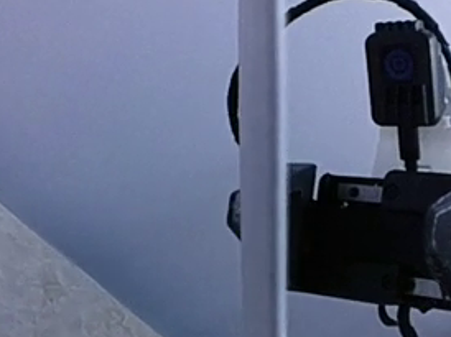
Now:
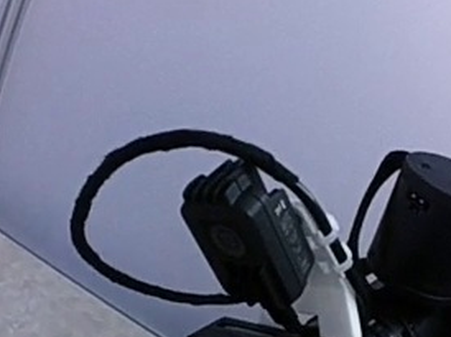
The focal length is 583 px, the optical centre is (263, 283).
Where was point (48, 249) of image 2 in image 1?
out of view
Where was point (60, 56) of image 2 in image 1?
out of view
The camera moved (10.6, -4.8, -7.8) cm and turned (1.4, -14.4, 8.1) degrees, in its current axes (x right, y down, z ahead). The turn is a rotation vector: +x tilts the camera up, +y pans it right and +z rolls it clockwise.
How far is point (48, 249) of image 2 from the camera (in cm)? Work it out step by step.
Match in image 1: out of view, so can't triangulate
Depth: about 88.7 cm
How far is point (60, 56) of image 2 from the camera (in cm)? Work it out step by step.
Match in image 1: out of view, so can't triangulate
Depth: about 77.9 cm
